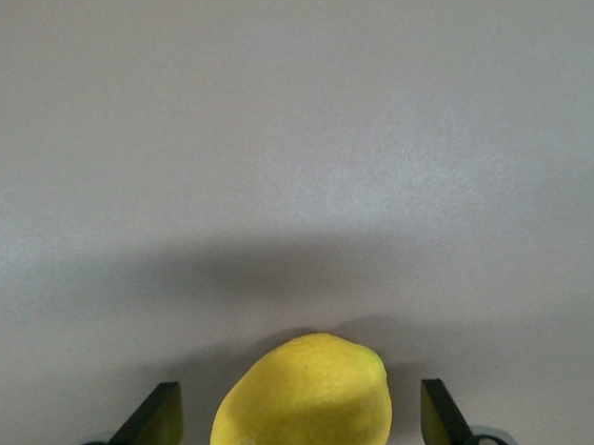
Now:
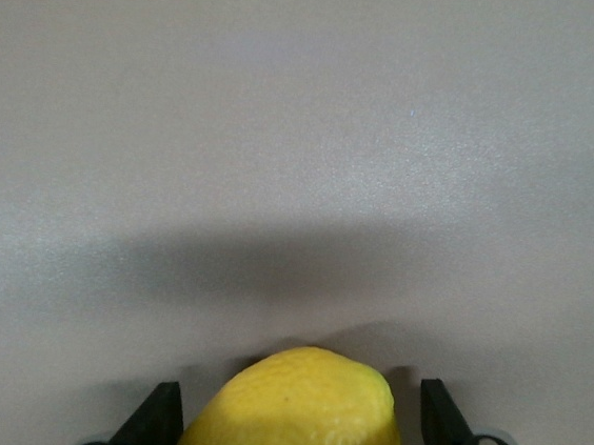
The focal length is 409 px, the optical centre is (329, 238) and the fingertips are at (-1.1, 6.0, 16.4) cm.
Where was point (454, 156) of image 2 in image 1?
[452, 165]
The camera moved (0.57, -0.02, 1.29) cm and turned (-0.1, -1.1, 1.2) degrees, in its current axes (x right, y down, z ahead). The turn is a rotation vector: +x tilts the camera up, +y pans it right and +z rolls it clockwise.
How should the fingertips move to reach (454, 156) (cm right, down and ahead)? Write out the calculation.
Same point in image 1: (452, 165)
Lens distortion: small
With the camera's turn undone = (452, 165) rotated by (0.1, 1.1, -1.2) degrees = (459, 161)
Parallax in x = 459 - 454 = 5 px, too small to triangulate
Depth ≈ 15.9 cm
Right of the camera = (x - centre x) × depth / focal length = (454 - 329) × 15.9 / 409 = 4.9 cm
Down from the camera = (y - centre y) × depth / focal length = (156 - 238) × 15.9 / 409 = -3.2 cm
From the fingertips = (right, down, depth) - fingertips = (4.9, -3.2, 15.9) - (-1.1, 6.0, 16.4) = (6.0, -9.2, -0.5) cm
Between the fingers? no
